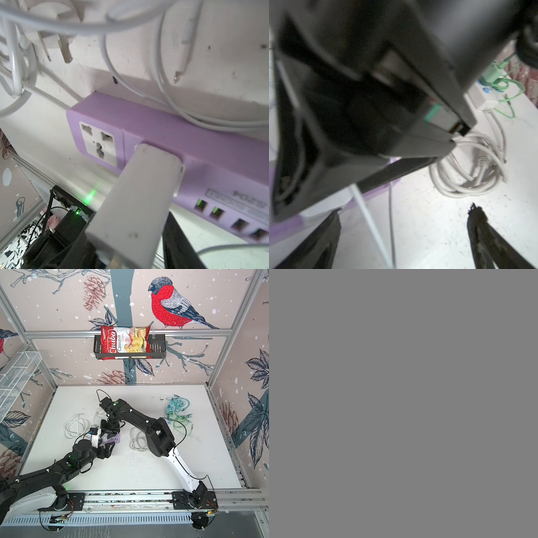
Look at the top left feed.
please estimate depth for the purple power strip at 220,158
Use meters. Answer in a sentence. The purple power strip at 220,158 sits about 0.073 m away.
Give the two-axis move, ignoring depth, that centers the gripper on the purple power strip at 220,158. Use meters. Answer in a sentence. Move 0.044 m right and 0.044 m up to align with the purple power strip at 220,158.
